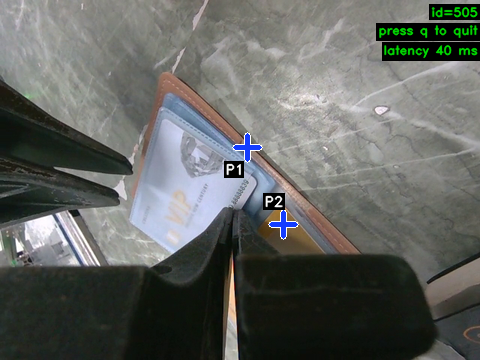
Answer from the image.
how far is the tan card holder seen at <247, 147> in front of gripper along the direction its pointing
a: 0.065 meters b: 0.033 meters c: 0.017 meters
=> c
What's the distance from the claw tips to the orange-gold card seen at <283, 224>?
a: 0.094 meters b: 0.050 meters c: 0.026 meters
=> c
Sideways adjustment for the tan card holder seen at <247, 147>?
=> 0.004 meters right
